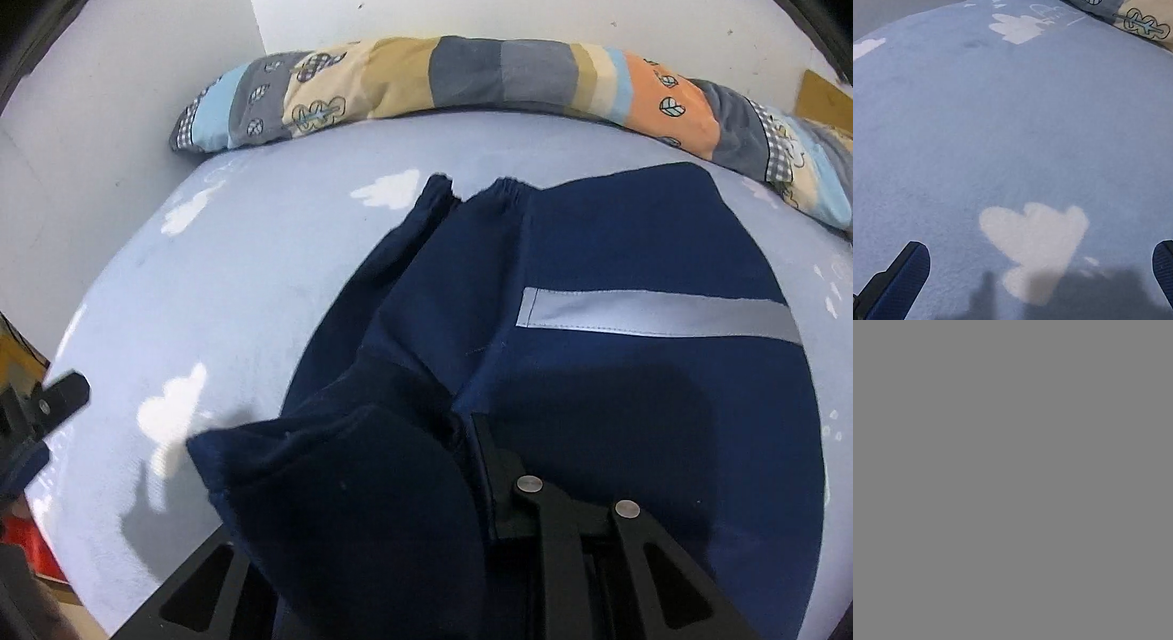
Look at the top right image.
- what is distance of the spot at (1055, 21) to the camera
(1) 0.487 m
(2) 2.090 m
(3) 1.009 m
(4) 0.235 m
- 1
- How far back from the lens is the spot at (984, 91)?
(1) 0.095 m
(2) 0.052 m
(3) 0.174 m
(4) 0.318 m
- 4
- how much deeper in the frame is the spot at (1094, 144) than the spot at (970, 274)
(1) 0.150 m
(2) 0.092 m
- 2
- What is the distance between the camera and the spot at (884, 262)?
(1) 0.187 m
(2) 0.087 m
(3) 0.041 m
- 1
- The spot at (1168, 107) to the spot at (1055, 21), how far?
(1) 0.287 m
(2) 0.413 m
- 1
- Tell me how far into the scene the spot at (980, 298) sits, measured from the camera.
(1) 0.384 m
(2) 0.180 m
- 2
